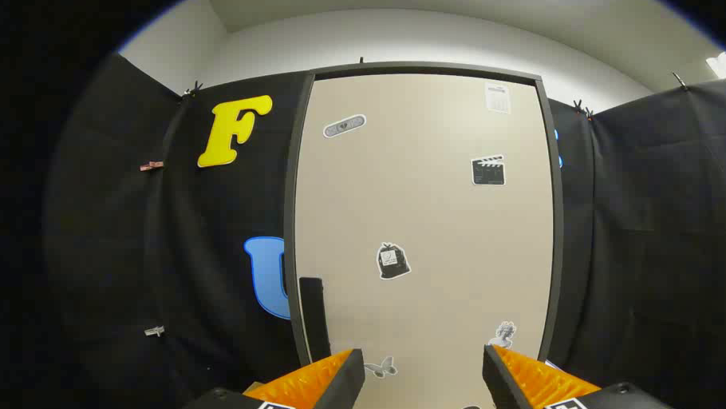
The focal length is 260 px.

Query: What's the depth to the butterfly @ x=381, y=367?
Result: 302 millimeters
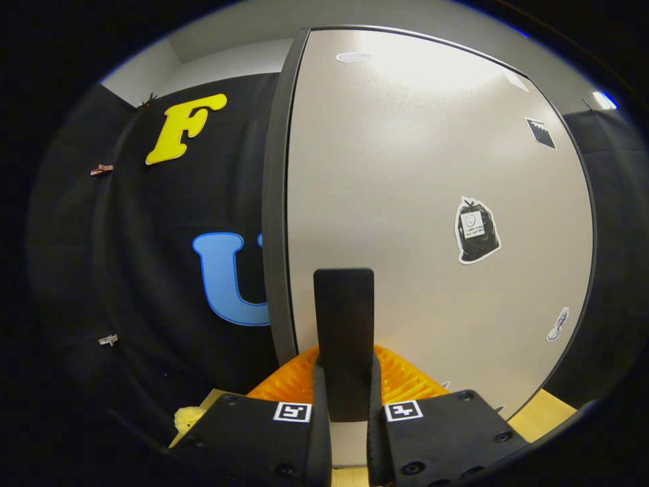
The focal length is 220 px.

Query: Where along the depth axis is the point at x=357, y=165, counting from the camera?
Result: 150 millimeters
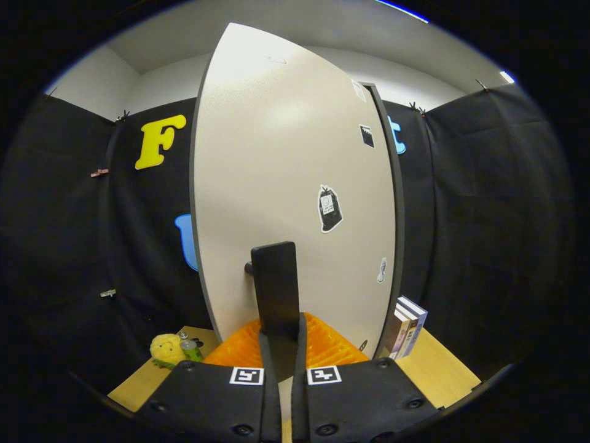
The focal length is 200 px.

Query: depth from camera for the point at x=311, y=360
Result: 74 millimeters
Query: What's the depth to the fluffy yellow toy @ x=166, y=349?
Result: 433 millimeters
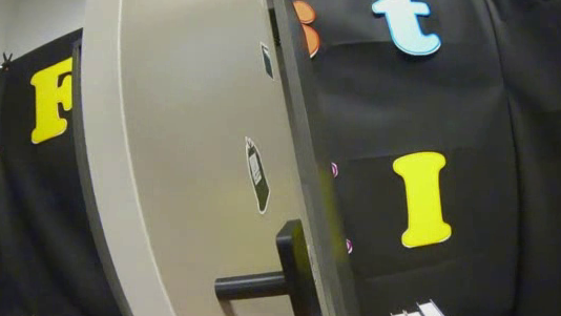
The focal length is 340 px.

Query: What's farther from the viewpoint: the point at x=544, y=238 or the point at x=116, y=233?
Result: the point at x=544, y=238
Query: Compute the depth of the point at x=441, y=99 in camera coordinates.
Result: 872 millimeters
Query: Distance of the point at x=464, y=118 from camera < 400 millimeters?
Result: no
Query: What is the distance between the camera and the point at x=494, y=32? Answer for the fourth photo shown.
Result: 850 millimeters
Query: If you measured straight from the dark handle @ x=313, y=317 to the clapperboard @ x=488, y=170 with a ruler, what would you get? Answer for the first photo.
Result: 326 millimeters
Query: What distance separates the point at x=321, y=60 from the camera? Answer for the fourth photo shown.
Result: 915 millimeters
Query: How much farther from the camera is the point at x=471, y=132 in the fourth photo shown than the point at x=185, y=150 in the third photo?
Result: 114 millimeters
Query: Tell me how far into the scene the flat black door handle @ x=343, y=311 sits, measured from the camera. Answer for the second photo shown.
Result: 101 millimeters
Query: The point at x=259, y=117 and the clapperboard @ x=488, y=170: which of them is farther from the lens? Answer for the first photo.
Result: the point at x=259, y=117
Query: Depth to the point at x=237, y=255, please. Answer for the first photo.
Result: 786 millimeters
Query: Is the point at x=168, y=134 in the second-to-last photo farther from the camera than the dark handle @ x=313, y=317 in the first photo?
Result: yes
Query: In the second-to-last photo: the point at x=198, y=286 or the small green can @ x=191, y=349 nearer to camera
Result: the small green can @ x=191, y=349
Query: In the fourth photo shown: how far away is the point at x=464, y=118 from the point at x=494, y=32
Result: 356 millimeters
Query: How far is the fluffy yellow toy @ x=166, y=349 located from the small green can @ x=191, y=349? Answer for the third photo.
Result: 102 millimeters
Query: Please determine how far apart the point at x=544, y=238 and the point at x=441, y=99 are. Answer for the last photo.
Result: 547 millimeters
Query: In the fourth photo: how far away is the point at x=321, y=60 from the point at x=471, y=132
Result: 474 millimeters
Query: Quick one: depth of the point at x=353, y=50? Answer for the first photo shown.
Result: 945 millimeters
